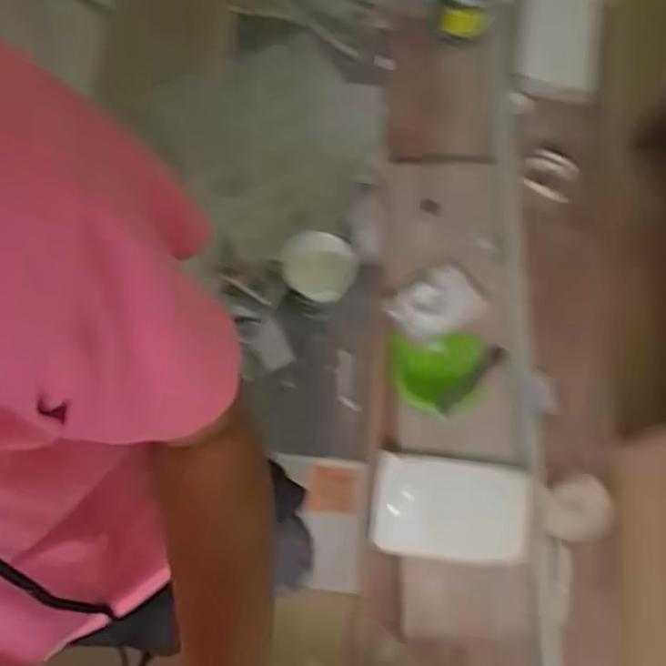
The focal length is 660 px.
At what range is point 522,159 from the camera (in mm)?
2009

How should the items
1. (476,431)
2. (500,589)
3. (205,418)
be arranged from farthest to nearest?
(476,431)
(500,589)
(205,418)

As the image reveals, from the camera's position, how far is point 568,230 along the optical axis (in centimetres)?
196.6

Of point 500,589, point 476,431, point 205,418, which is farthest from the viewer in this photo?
point 476,431

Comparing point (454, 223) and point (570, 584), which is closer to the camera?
point (570, 584)

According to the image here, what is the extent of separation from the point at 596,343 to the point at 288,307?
0.877m

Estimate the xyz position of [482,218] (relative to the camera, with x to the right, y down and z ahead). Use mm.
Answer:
(427, -326, 1876)

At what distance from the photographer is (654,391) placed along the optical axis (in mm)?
1734

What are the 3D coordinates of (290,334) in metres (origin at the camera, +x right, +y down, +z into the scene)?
(-0.119, 0.004, 1.845)

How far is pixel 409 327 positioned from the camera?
1831mm

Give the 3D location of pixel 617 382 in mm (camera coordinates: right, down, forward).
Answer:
(780, 136, 1806)

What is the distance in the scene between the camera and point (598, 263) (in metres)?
1.922

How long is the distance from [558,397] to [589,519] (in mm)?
341

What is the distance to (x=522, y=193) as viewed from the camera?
2.011 m

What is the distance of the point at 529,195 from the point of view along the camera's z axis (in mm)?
2003

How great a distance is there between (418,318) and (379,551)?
62.7cm

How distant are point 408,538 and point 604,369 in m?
0.727

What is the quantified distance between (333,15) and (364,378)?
119.0 centimetres

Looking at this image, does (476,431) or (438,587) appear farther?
(476,431)

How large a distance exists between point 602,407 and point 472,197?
2.236 ft

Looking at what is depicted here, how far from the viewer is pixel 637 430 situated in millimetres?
1687

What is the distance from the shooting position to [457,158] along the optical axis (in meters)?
2.071
